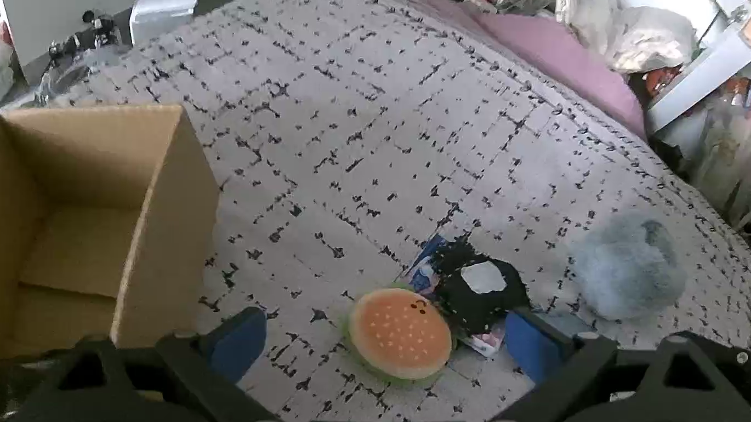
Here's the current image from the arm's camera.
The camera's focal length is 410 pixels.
If I poke the left side of the black fuzzy plush at (478,290), as seen in the image, does it move closer to the fluffy pale-blue plush at (629,268)?
=> yes
Moving the fluffy pale-blue plush at (629,268) which way, left or right, would make it more off-centre in the picture?
=> right
If the gripper is at the image centre, which way, right or left, must it move in the image to reach the pink pillow at (555,55)?
=> right
If y increases upward from the bottom of the image, is the y of the fluffy pale-blue plush at (629,268) minus the y of the burger plush at (399,334) negative or positive?
=> positive
